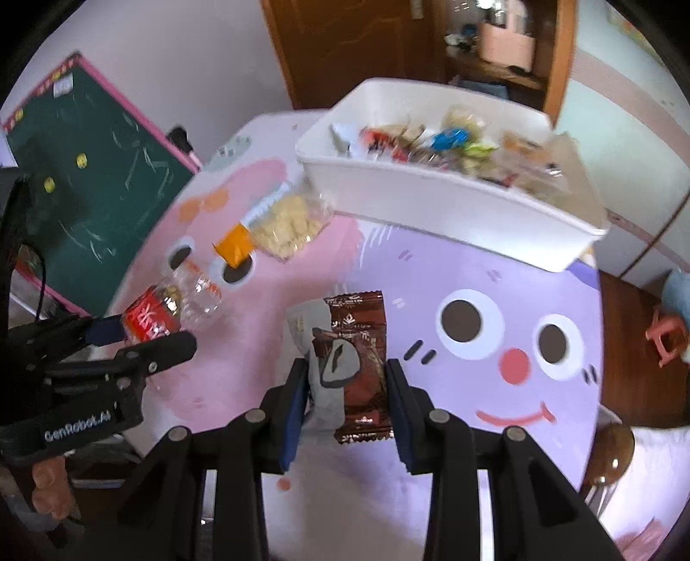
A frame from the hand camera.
Q: Where along the depth axis is the spot at pixel column 381, row 158, counting from the camera?
a. 258 mm
b. 150 mm
c. 87 mm
A: a. 258 mm
Q: Any idea how far the spot at pixel column 296, row 202 is from the spot at pixel column 331, row 491?
a. 147 mm
b. 39 mm
c. 284 mm
d. 76 mm
A: c. 284 mm
Q: Camera distance of the spot at pixel column 324, row 80?
a. 2169 mm
b. 1114 mm
c. 572 mm
A: b. 1114 mm
Q: Would you say the spot at pixel column 301, row 321 or the spot at pixel column 503, row 221 is farther from the camera?
a. the spot at pixel column 301, row 321
b. the spot at pixel column 503, row 221
A: b. the spot at pixel column 503, row 221
Q: camera to the spot at pixel column 331, row 491 distance pls
a. 173 mm
b. 95 mm
A: a. 173 mm
Q: Depth estimate for the spot at pixel column 378, row 213, please.
a. 267 mm
b. 534 mm
A: a. 267 mm
